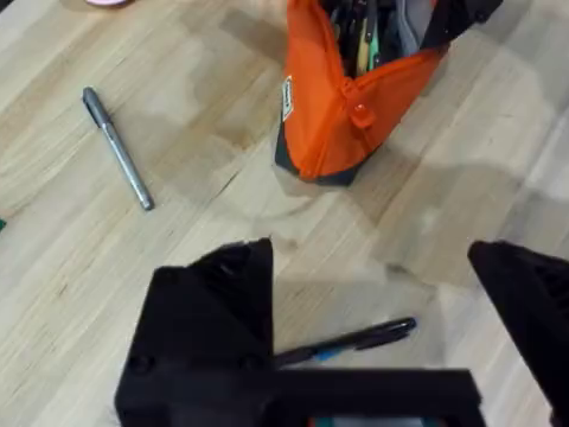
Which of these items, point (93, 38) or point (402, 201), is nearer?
point (402, 201)

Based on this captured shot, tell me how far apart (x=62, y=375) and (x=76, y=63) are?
304 mm

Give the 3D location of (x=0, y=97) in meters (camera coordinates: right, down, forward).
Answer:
(-0.285, -0.116, 0.428)

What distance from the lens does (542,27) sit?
47.0 centimetres

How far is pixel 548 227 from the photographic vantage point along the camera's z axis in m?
0.407

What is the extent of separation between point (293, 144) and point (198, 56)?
15.7 cm

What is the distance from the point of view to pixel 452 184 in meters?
0.416

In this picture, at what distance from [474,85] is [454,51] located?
44 mm

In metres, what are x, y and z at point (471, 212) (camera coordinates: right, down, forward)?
(0.175, 0.000, 0.409)

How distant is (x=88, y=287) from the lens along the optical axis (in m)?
0.378

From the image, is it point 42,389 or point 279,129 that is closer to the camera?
point 42,389

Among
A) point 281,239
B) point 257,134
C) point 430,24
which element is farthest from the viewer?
point 257,134

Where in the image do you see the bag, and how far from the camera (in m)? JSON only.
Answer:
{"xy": [343, 100], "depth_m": 0.333}

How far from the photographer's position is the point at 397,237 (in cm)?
40.0

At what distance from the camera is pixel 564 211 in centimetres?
41.2

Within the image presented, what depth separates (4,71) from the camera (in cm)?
43.7

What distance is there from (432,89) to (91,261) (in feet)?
1.214

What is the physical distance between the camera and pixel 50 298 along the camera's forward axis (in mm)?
374
